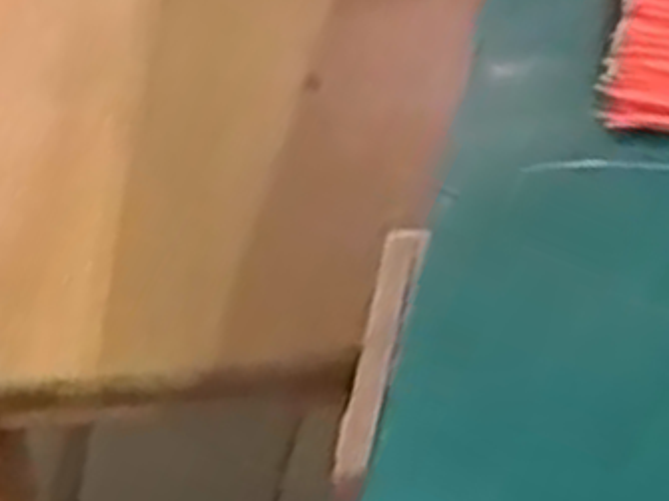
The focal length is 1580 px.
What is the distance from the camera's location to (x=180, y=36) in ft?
2.519

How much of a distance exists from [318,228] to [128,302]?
0.083 m

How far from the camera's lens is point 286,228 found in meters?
0.673

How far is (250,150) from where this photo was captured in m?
0.715

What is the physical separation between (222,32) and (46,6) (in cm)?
9.7

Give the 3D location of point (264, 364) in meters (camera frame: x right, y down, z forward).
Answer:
(-0.027, 0.045, 0.635)

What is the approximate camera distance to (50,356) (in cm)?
64.9

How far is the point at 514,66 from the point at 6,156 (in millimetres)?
363

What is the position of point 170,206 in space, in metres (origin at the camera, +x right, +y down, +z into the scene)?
(-0.071, -0.019, 0.698)

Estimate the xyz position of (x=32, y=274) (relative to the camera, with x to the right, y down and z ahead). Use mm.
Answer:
(-126, 10, 686)

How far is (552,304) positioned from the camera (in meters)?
0.372

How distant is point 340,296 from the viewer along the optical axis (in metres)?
0.644

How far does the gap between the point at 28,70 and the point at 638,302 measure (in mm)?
457

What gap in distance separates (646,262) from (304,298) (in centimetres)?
28.3

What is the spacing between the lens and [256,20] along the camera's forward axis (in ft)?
2.517

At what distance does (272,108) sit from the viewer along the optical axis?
0.729 m

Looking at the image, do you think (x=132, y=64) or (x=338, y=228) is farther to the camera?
(x=132, y=64)

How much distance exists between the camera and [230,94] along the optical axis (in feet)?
2.427

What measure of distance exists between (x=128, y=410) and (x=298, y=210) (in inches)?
4.25
